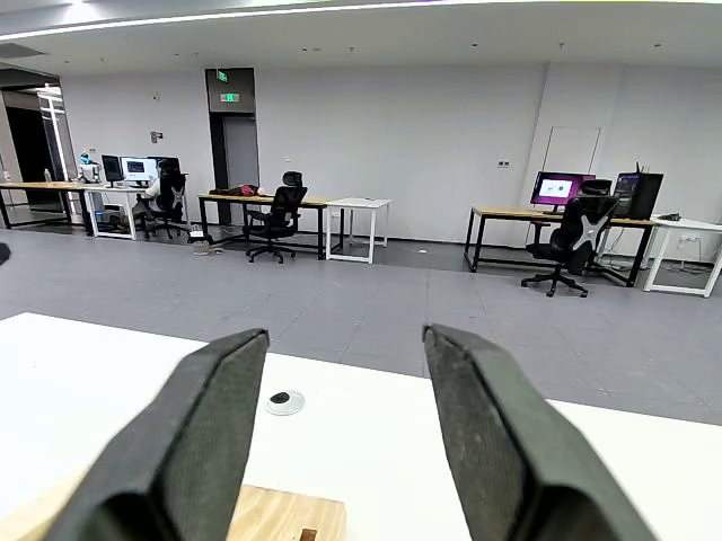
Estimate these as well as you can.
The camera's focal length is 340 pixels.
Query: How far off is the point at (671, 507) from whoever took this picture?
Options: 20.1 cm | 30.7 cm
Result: 30.7 cm
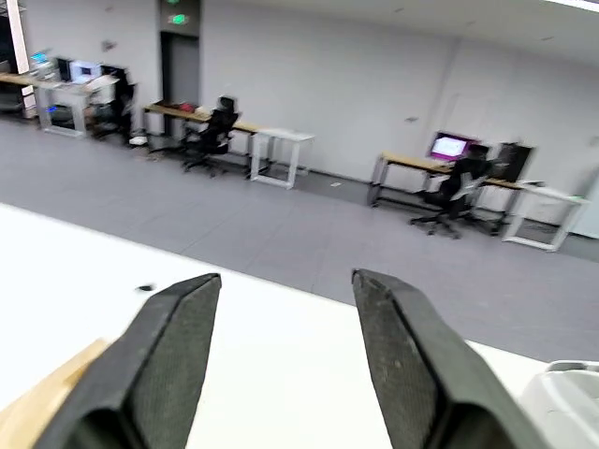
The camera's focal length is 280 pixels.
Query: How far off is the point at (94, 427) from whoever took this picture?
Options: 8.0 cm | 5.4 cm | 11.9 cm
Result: 5.4 cm
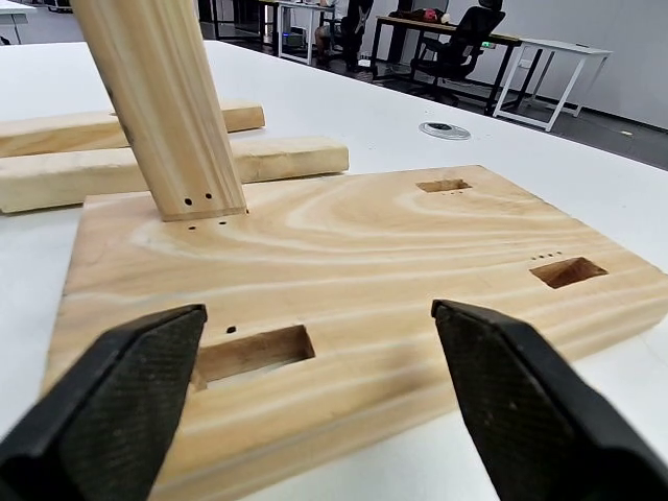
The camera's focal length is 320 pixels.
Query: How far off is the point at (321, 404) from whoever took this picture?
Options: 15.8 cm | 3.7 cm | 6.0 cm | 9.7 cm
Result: 9.7 cm
